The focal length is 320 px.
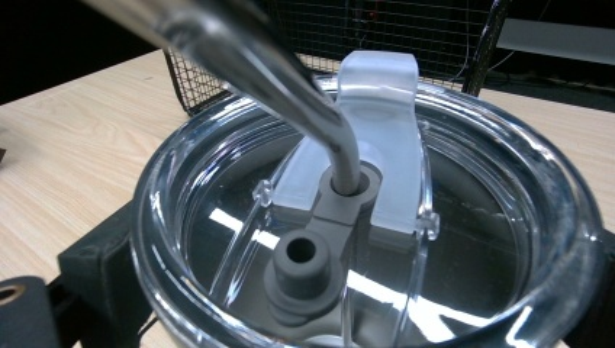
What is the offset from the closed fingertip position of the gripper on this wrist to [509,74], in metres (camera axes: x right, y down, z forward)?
(1.251, -0.622, 1.831)

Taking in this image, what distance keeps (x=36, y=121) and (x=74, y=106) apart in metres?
0.049

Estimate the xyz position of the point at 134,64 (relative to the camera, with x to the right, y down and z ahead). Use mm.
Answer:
(-319, -202, 579)

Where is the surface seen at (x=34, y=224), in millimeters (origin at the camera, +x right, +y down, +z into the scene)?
(-242, 45, 277)

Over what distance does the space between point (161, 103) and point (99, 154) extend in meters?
0.125

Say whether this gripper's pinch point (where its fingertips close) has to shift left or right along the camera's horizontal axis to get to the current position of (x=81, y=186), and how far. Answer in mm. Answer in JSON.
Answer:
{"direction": "left", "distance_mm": 236}

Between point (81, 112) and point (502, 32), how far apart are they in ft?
6.327

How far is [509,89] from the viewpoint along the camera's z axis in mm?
1848

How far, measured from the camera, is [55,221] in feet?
0.916

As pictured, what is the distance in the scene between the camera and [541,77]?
1914 mm

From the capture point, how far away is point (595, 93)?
5.799 feet

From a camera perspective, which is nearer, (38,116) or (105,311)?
(105,311)

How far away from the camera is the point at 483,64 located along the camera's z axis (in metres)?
0.280

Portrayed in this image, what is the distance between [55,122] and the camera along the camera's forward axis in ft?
1.385

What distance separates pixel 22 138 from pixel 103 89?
0.469ft

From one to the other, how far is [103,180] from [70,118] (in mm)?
179

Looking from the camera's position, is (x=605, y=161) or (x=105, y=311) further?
(x=605, y=161)

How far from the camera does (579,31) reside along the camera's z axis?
148.5 centimetres

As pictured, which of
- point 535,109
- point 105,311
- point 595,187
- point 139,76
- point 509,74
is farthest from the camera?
point 509,74

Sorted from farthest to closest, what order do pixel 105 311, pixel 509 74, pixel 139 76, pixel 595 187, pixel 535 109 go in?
pixel 509 74
pixel 139 76
pixel 535 109
pixel 595 187
pixel 105 311

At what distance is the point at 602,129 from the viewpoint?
1.197 feet

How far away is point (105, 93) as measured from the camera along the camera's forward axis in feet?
1.600

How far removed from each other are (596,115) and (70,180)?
0.617m

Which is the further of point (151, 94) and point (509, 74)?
point (509, 74)

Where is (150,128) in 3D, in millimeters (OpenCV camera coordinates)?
(-200, -58, 400)

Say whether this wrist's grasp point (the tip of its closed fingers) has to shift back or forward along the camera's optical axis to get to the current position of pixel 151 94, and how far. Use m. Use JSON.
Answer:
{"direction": "forward", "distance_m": 0.363}

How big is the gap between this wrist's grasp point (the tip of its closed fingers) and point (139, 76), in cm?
54.1
